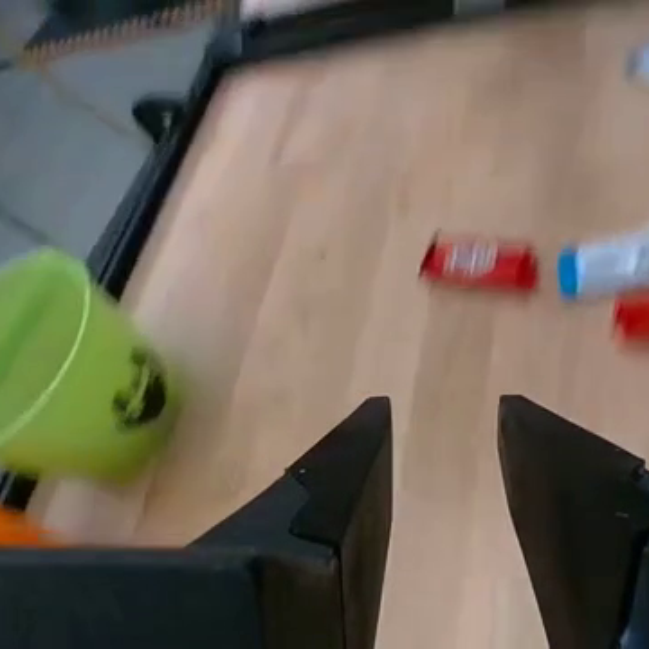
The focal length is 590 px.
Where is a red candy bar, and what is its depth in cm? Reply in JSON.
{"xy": [466, 262], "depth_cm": 40.6}
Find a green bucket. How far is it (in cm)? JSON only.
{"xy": [56, 422], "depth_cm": 34.4}
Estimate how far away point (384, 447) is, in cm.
8.9
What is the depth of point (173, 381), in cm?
44.4
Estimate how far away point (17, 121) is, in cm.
281.3
